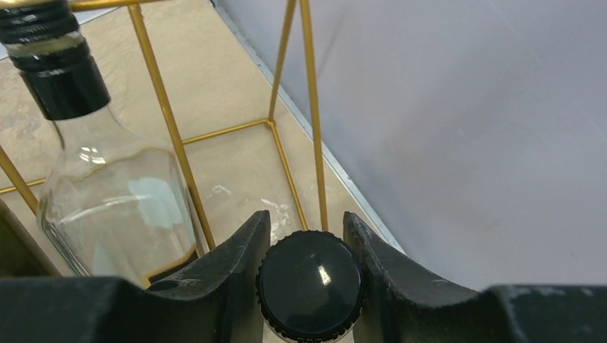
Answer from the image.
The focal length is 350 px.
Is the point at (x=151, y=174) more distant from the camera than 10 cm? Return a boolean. true
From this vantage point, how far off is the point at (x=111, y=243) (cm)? roughly 18.0 cm
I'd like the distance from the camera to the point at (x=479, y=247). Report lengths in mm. roughly 270 mm
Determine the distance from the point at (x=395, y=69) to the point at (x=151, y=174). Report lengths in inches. roughly 6.7 in
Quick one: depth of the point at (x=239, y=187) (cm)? roughly 35.9 cm
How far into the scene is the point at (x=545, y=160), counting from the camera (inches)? roughly 7.1 in
